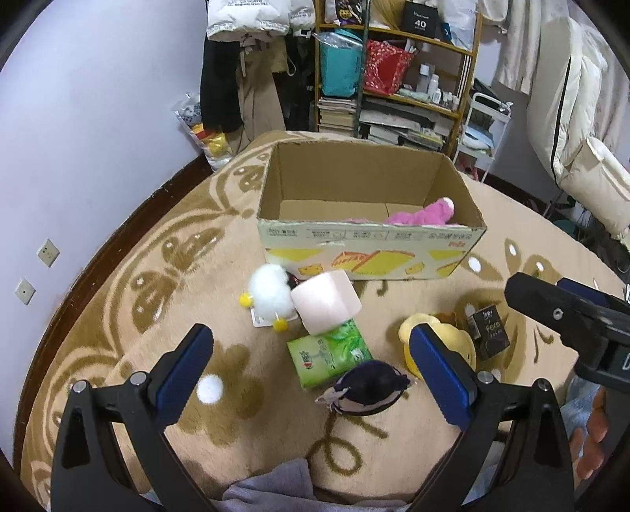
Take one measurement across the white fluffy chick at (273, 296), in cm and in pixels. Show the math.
True span ≈ 5.2 cm
Endpoints: (258, 316), (288, 278)
Apparent span = √((288 - 258)² + (316 - 278)²) = 48 px
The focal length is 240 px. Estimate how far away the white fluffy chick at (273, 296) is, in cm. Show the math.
Depth = focal length · true span / apparent span = 240 · 5.2 / 48 = 26.0 cm
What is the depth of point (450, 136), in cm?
92.6
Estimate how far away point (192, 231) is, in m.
0.367
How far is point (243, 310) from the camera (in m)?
0.279
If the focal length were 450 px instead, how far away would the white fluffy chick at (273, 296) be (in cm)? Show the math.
Depth = focal length · true span / apparent span = 450 · 5.2 / 48 = 48.8 cm
